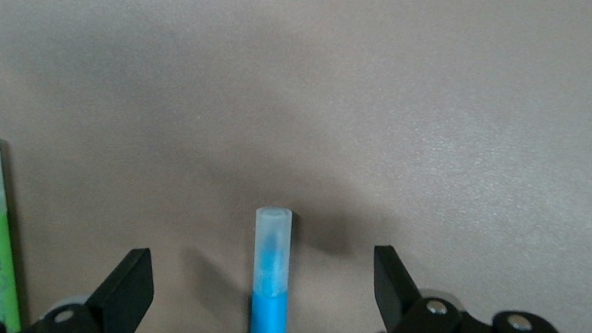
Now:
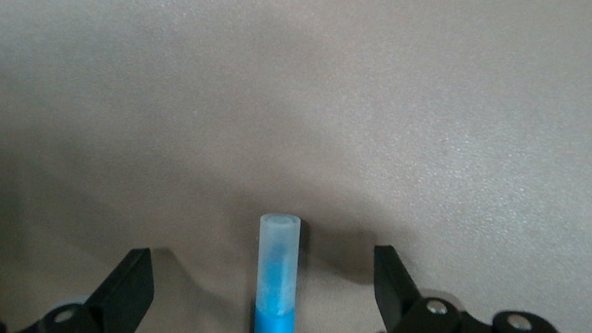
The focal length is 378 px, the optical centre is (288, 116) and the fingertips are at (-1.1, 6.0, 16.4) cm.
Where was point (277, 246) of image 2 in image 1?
[271, 236]
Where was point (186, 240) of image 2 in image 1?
[190, 232]
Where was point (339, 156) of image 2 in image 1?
[326, 155]
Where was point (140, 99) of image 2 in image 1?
[149, 106]
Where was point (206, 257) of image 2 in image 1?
[208, 246]
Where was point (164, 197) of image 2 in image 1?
[171, 192]
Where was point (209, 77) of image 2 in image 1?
[210, 86]
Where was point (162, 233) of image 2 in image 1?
[169, 225]
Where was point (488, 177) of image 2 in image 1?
[460, 174]
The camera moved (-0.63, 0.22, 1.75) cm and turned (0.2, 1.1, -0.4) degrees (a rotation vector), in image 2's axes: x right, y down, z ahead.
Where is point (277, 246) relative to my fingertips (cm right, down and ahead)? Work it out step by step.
Match in image 1: (271, 236)
Lens distortion: small
Corrected for the turn = (271, 236) rotated by (-0.2, -1.1, 0.4) degrees = (263, 237)
Disparity in x = 263 - 277 = -14 px
Pixels from centre = 263 - 288 = -25 px
Depth = (focal length * move right - pixels from centre * move ahead) / disparity = (378 * (-0.63) - (-25) * 1.75) / (-14) = (-238.14 - (-43.75)) / (-14) = -194.39 / (-14) = 13.9 cm
Right of the camera = (x - centre x) * depth / focal length = (277 - 288) * 13.9 / 378 = -0.4 cm
Down from the camera = (y - centre y) * depth / focal length = (246 - 116) * 13.9 / 378 = 4.8 cm
From the fingertips = (right, down, depth) - fingertips = (-0.4, 4.8, 13.9) - (-1.1, 6.0, 16.4) = (0.7, -1.2, -2.5) cm
Is that point where the fingertips would close? maybe
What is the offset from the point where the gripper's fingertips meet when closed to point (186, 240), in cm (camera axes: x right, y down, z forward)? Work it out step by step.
Match in image 1: (190, 232)
Lens distortion: small
Corrected for the turn = (190, 232) rotated by (-0.2, -1.1, 0.4) degrees = (181, 233)
Disparity in y = 233 - 240 = -7 px, too small to triangulate
Depth ~ 14.9 cm
Right of the camera = (x - centre x) * depth / focal length = (186 - 288) * 14.9 / 378 = -4.0 cm
Down from the camera = (y - centre y) * depth / focal length = (240 - 116) * 14.9 / 378 = 4.9 cm
From the fingertips = (right, down, depth) - fingertips = (-4.0, 4.9, 14.9) - (-1.1, 6.0, 16.4) = (-2.9, -1.1, -1.5) cm
Is that point where the fingertips would close? maybe
